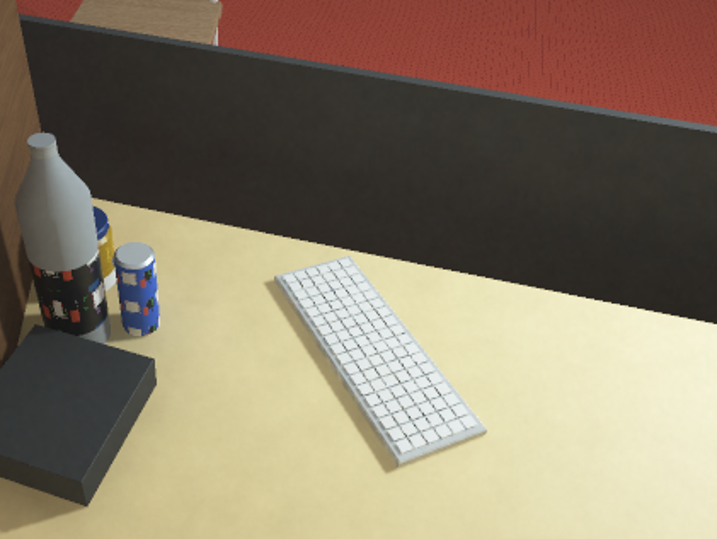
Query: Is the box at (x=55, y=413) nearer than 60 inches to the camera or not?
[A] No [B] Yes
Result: B
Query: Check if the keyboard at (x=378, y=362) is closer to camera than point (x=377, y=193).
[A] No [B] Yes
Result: B
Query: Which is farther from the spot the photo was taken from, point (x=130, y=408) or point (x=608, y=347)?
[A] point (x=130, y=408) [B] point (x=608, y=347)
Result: B
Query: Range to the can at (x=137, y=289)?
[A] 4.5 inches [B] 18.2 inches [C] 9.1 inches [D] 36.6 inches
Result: D
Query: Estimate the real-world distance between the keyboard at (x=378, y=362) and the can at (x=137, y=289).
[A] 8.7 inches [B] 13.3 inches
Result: B
